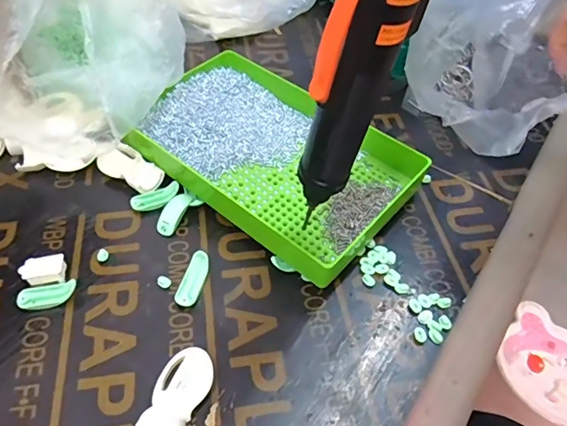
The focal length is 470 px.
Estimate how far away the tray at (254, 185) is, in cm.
42.9
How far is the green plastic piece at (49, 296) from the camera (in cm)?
33.5
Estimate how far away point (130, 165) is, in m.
0.412
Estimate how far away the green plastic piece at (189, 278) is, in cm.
34.5
